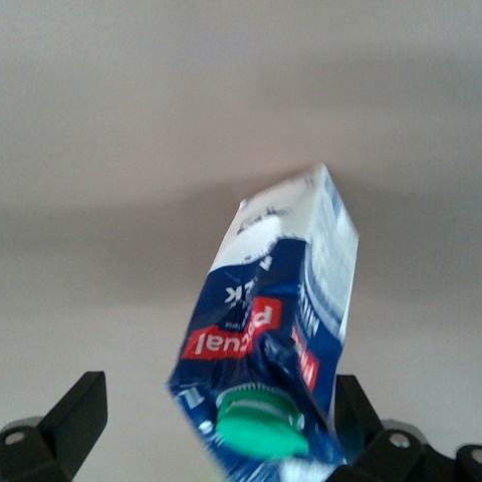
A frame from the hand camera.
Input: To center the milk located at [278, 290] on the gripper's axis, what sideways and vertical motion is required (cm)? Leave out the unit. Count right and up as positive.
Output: [+2.4, +3.6]
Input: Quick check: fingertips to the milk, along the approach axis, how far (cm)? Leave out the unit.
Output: 1.8
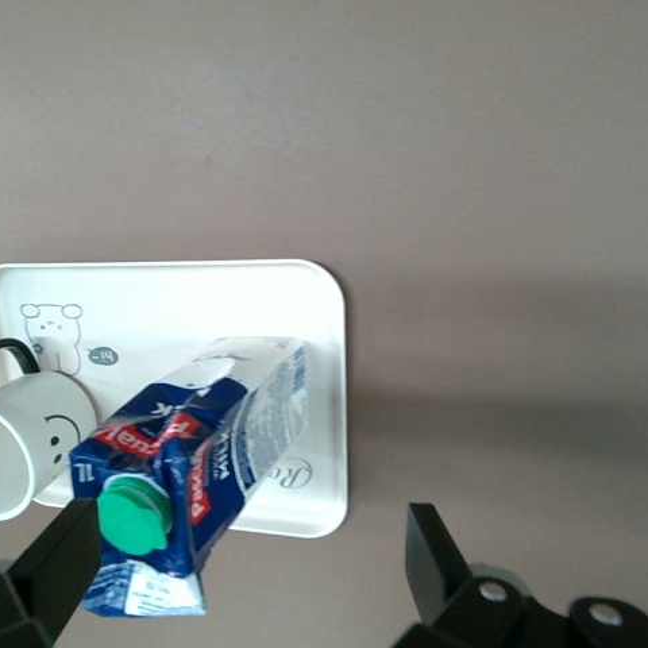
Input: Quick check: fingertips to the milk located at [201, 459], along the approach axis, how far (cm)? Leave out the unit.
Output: 6.7
